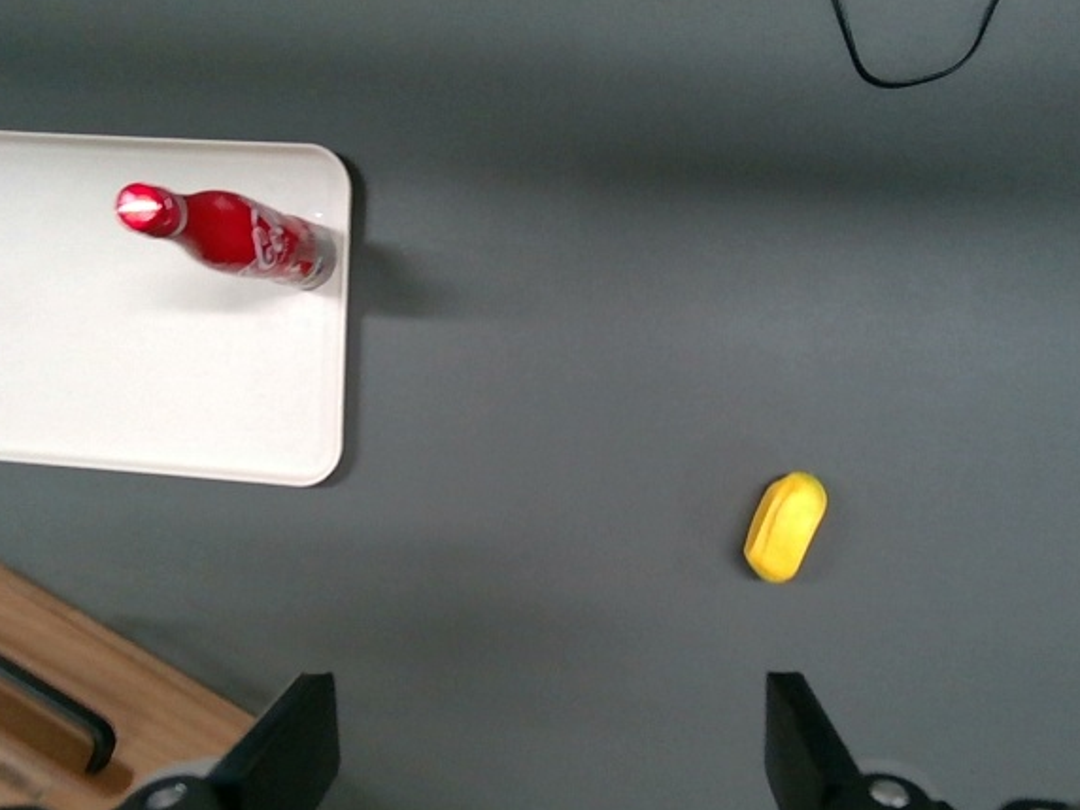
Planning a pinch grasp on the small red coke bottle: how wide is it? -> 4.9 cm
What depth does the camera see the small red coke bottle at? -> 44.5 cm
